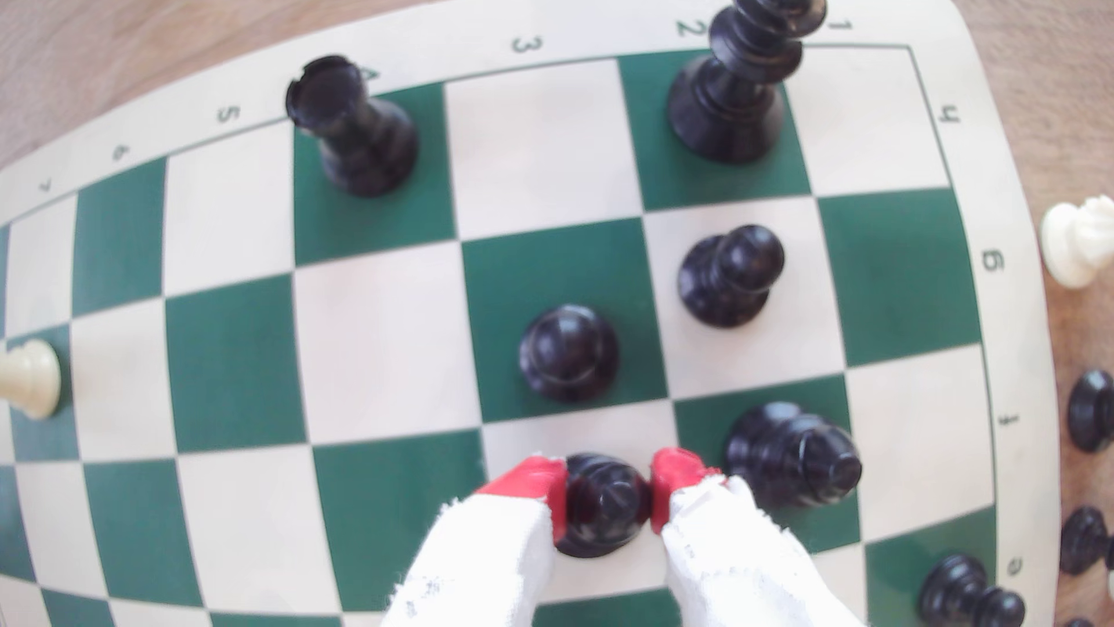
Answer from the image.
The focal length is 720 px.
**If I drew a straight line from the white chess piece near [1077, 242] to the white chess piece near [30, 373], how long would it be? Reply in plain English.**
The real-world distance between the white chess piece near [1077, 242] and the white chess piece near [30, 373] is approximately 26.4 cm.

